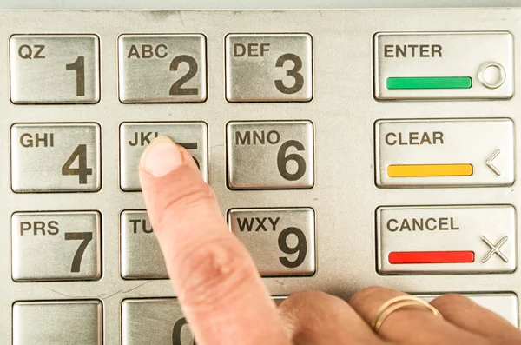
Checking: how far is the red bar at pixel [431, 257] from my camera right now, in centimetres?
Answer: About 17.3 centimetres from the camera.
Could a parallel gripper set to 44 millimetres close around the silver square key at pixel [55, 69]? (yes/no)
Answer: Yes
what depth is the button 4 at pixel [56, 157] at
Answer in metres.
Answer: Its depth is about 0.171 metres.
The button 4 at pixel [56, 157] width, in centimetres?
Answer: The button 4 at pixel [56, 157]: about 2.2 centimetres.
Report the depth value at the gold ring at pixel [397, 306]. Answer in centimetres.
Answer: The gold ring at pixel [397, 306] sits about 16.2 centimetres away.
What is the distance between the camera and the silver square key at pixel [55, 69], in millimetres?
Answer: About 171 millimetres.
